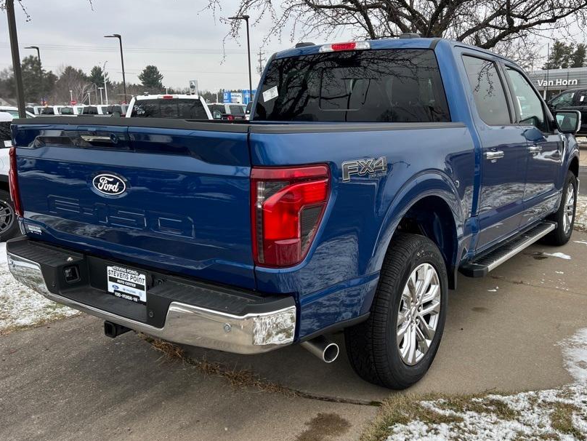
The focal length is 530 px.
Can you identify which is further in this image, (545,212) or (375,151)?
(545,212)

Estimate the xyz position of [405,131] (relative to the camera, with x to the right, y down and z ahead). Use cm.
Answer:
(59, -47, 276)

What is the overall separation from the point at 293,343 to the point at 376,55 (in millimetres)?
2281

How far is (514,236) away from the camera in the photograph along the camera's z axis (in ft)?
14.9

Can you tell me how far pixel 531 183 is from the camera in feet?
14.7

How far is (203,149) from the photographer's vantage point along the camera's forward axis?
7.23 feet

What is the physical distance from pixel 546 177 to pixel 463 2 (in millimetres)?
5132

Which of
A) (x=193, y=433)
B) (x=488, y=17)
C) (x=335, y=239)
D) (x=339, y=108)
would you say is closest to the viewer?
(x=335, y=239)

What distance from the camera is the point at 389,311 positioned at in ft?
8.73

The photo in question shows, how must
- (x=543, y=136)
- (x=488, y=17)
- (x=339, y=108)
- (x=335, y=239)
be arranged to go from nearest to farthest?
(x=335, y=239), (x=339, y=108), (x=543, y=136), (x=488, y=17)

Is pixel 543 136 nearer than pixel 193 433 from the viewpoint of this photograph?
No

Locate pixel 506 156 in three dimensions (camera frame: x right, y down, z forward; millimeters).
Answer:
(1598, -482, 3879)

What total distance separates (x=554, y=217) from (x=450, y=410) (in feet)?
12.5

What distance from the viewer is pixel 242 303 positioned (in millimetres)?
2198

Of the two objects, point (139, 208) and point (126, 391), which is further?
point (126, 391)

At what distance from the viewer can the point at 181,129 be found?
2275mm

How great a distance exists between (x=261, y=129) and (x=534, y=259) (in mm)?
4490

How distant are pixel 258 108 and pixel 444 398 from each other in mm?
2629

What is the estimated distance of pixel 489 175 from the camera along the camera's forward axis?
3632mm

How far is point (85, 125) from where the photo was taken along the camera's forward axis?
2.65 m

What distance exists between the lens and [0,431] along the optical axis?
9.23ft

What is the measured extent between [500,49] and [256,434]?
11499 millimetres

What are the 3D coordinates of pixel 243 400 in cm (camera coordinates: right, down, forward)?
(-28, 99, 299)
